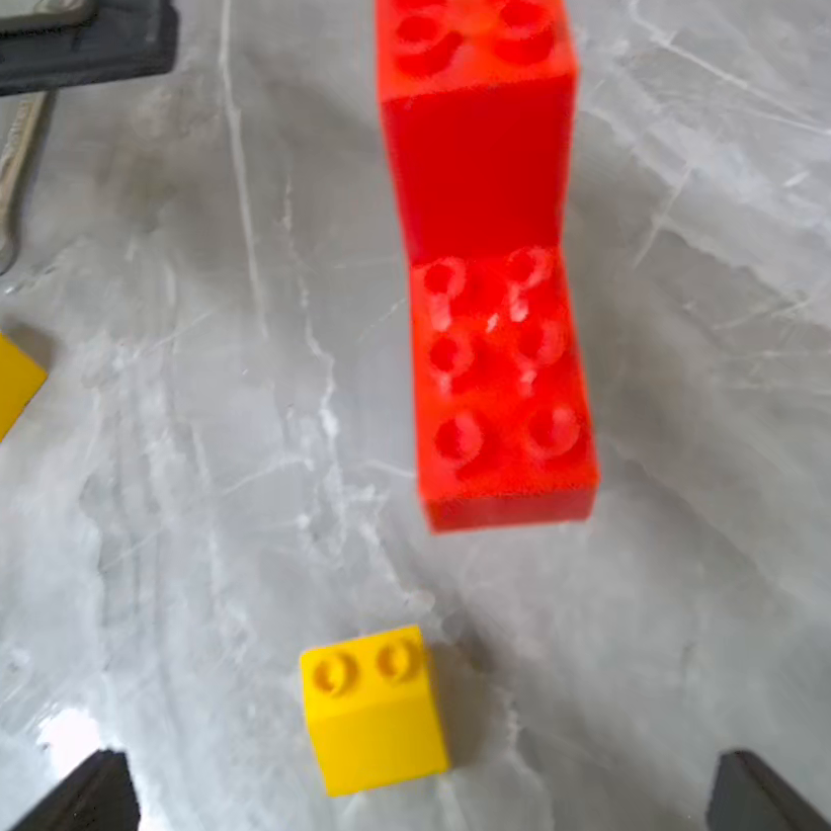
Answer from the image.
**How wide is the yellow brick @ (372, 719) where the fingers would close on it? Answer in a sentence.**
The yellow brick @ (372, 719) has a width of 3.3 centimetres.

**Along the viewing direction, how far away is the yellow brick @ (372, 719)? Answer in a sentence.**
In this image, the depth of the yellow brick @ (372, 719) is roughly 16.8 centimetres.

